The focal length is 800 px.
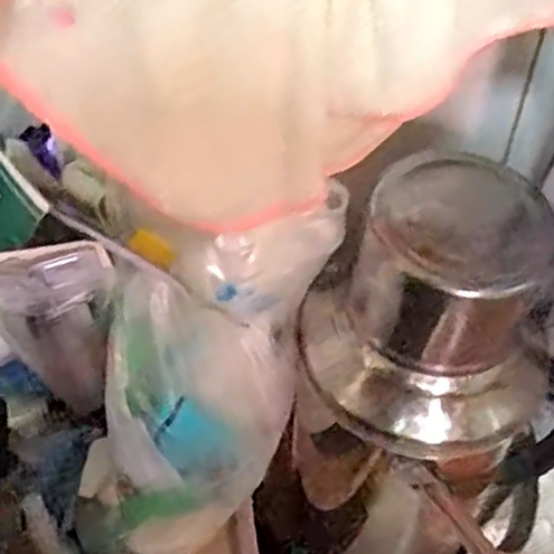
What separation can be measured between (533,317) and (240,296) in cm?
17.5

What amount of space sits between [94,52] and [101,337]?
0.515 ft

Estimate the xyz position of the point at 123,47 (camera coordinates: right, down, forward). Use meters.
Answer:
(-0.060, -0.090, 0.311)

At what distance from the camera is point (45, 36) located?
11.62 inches

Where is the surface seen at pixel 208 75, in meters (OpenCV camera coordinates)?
(-0.029, -0.085, 0.332)

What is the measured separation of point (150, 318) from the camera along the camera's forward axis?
394mm

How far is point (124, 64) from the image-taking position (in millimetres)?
319

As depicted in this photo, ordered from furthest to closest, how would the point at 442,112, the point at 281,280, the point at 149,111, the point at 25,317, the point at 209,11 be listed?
the point at 442,112
the point at 281,280
the point at 25,317
the point at 149,111
the point at 209,11

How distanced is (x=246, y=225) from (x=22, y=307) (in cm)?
11.2

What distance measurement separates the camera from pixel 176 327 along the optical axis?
408 mm

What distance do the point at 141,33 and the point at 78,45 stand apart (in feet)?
0.080

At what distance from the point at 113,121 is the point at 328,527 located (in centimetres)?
44.1

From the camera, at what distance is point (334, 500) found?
0.649m

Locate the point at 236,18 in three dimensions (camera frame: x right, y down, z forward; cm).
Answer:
(-1.6, -10.1, 30.9)

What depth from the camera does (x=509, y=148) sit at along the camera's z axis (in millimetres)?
523

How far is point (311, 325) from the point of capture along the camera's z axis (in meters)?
0.486

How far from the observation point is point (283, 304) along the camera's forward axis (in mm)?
456

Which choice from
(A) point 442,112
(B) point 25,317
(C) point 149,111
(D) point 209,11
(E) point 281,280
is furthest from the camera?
(A) point 442,112

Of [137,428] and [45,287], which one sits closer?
[45,287]

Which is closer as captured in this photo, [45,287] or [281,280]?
[45,287]

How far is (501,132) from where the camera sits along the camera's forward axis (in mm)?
516

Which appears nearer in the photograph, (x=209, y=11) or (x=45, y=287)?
(x=209, y=11)

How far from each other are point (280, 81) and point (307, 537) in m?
0.453
